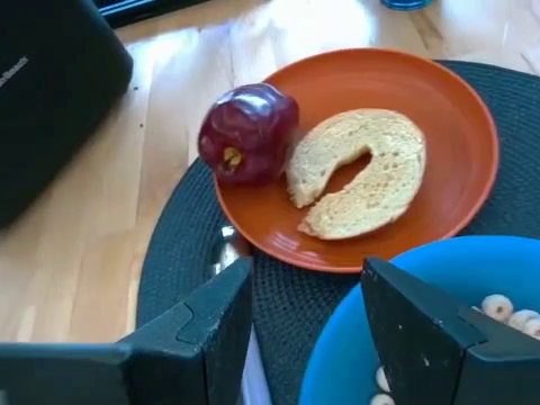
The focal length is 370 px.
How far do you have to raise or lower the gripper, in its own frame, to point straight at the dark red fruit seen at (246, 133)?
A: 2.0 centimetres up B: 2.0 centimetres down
A: 2.0 centimetres up
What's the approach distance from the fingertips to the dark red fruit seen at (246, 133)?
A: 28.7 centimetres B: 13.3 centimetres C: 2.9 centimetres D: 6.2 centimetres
B: 13.3 centimetres
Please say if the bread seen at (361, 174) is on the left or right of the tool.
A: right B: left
A: right
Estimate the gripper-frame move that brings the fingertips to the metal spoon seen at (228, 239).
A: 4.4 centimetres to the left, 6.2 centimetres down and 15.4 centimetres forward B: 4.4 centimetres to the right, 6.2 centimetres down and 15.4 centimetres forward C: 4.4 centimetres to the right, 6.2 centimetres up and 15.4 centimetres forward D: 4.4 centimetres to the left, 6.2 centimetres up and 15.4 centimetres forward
A: 4.4 centimetres to the left, 6.2 centimetres down and 15.4 centimetres forward
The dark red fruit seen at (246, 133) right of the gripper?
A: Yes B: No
B: No
